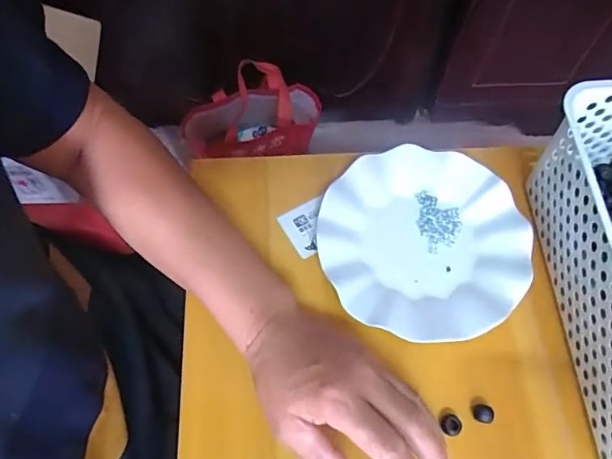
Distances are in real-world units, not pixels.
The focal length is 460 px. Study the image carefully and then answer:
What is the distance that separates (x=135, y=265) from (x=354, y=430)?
0.885ft

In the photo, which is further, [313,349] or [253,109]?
[253,109]

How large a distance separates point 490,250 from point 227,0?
2.031 feet

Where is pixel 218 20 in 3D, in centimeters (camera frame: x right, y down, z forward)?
(-15.3, -36.9, 81.7)

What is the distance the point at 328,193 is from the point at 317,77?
0.597m

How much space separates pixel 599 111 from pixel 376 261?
22.4 cm

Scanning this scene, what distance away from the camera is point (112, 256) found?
1.469 ft

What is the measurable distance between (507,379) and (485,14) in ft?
2.447

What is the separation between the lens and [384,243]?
0.426 m

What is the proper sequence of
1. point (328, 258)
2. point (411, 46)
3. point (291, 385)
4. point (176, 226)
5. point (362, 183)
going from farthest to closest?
point (411, 46)
point (362, 183)
point (328, 258)
point (176, 226)
point (291, 385)

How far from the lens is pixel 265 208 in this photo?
19.06 inches

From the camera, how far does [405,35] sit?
1.051 meters

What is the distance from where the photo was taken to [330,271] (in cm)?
39.4

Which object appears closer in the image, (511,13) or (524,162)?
(524,162)

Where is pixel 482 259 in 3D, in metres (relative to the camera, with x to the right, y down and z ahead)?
(0.157, 0.027, 0.411)

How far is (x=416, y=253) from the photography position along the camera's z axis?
423 mm

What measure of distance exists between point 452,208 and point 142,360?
1.040 feet

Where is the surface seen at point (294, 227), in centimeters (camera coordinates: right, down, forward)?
(-1.1, -0.2, 43.7)

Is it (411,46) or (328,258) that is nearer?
(328,258)

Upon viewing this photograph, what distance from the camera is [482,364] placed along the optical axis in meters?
0.380

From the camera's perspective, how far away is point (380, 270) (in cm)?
41.3

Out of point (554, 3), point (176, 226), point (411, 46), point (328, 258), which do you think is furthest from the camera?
point (411, 46)

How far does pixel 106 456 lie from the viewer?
1.087 ft
